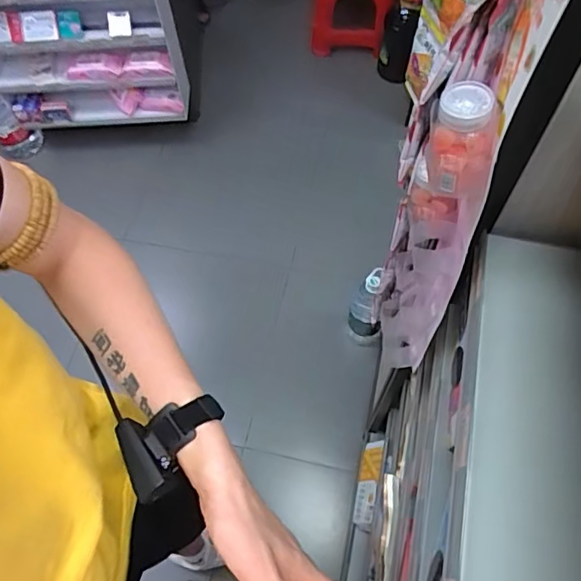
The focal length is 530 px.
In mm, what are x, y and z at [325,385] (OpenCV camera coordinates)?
(111, 304, 1696)

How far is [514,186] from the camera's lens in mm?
530

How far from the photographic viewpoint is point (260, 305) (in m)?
1.848

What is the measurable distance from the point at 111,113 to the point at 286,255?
0.761 meters

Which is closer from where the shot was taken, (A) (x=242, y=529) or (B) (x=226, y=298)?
(A) (x=242, y=529)

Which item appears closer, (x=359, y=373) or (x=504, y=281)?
(x=504, y=281)

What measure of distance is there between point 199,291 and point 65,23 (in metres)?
0.905

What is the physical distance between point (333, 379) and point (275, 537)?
1290 mm

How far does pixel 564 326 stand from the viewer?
1.845ft

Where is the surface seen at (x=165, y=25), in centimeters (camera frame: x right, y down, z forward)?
(-35.6, -75.8, 152.0)

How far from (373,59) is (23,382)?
2024mm

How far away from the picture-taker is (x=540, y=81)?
42.8 cm

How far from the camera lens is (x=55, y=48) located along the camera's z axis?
1625 mm

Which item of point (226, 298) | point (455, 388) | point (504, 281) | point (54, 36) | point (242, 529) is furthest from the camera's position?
point (226, 298)

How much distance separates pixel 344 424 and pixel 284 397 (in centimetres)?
24.7

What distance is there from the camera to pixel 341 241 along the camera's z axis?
5.934 feet

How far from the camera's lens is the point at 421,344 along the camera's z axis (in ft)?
2.423

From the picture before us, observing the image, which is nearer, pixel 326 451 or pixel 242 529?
pixel 242 529

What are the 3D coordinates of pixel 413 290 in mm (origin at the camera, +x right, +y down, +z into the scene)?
(156, 0, 673)

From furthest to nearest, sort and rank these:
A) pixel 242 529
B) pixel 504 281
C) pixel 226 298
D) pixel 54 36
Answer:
pixel 226 298, pixel 54 36, pixel 504 281, pixel 242 529

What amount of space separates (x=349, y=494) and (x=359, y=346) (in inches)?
16.92

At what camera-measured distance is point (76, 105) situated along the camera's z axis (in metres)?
1.745

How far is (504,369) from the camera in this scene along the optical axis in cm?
60.0
